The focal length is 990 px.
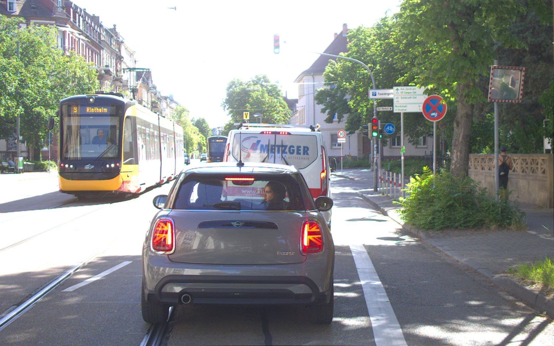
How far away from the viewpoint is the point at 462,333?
881 cm

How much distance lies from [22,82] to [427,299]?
199ft

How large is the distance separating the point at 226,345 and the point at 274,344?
0.39 metres

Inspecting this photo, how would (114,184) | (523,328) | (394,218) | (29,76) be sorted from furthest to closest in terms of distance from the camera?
1. (29,76)
2. (114,184)
3. (394,218)
4. (523,328)

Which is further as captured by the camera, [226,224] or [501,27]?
[501,27]

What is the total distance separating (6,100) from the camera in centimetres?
6707

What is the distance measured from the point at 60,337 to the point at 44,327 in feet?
1.78

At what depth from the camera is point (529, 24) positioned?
82.0 feet

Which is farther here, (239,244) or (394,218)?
(394,218)

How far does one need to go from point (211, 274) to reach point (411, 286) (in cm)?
437

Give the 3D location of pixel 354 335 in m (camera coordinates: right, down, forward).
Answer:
(0.68, 1.41, 8.44)

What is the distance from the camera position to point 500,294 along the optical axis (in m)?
11.5

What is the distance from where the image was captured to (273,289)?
822 cm

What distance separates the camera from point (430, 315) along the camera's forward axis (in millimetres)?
9765

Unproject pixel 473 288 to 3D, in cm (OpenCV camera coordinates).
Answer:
(239, 143, 1193)

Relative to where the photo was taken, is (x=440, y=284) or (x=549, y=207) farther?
(x=549, y=207)

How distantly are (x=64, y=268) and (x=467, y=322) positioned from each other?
592 cm

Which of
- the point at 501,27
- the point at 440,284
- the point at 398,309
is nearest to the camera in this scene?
the point at 398,309

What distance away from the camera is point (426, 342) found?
821 centimetres

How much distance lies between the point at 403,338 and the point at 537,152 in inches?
955

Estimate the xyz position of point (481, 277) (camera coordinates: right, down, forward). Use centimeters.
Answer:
(274, 143, 1314)

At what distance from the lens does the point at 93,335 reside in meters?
8.33

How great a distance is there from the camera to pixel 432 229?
20035 millimetres
